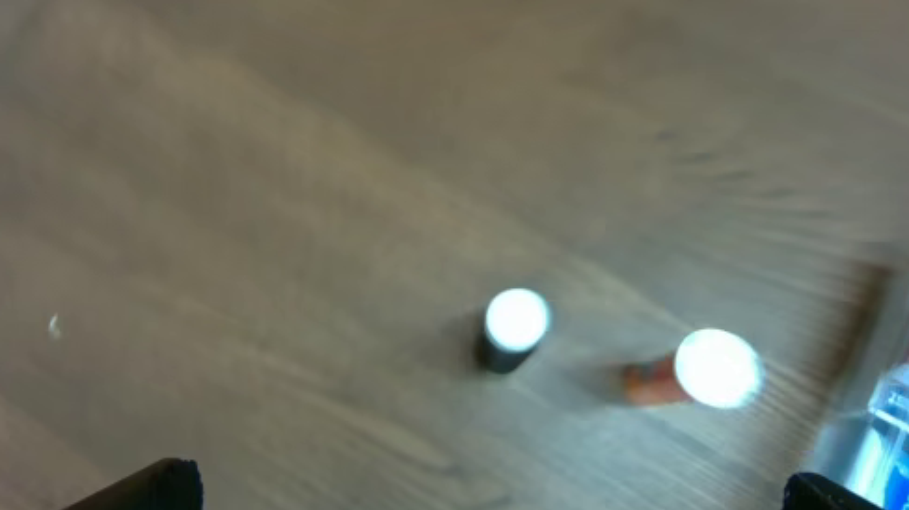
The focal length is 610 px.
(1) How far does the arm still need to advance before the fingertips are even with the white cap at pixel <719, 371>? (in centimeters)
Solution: Roughly 15.6 centimeters
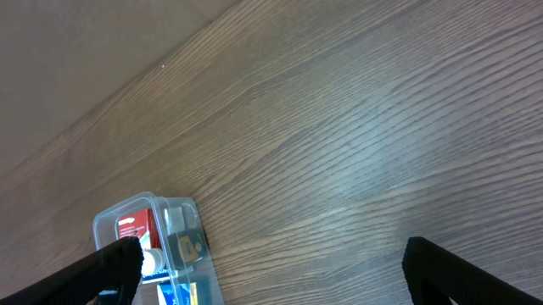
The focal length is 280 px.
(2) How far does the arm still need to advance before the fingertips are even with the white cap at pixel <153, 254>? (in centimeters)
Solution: Roughly 22.7 centimeters
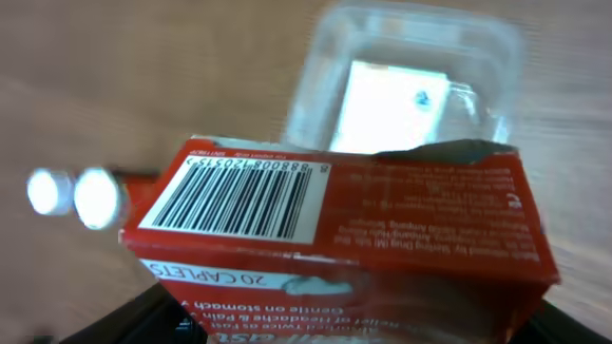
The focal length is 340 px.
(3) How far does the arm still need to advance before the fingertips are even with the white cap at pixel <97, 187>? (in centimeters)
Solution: Roughly 13.0 centimeters
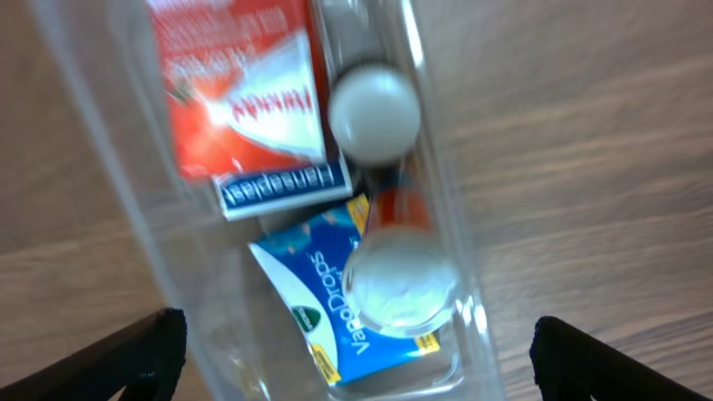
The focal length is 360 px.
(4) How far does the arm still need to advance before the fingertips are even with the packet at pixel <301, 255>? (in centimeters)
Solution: Roughly 10.7 centimeters
